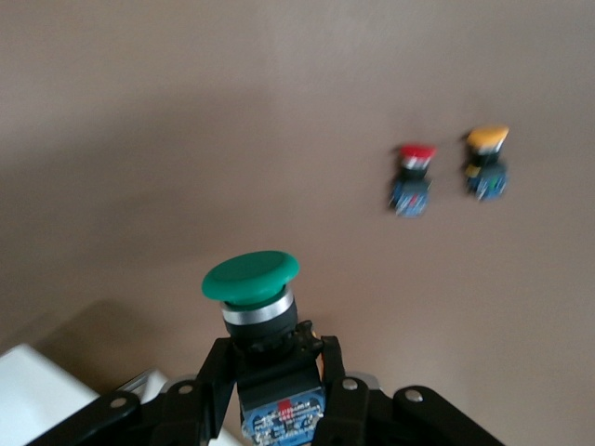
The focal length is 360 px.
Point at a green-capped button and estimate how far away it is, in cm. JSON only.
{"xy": [246, 279], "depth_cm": 13.3}
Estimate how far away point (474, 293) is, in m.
0.504
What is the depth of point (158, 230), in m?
0.415
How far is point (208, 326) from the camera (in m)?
0.473
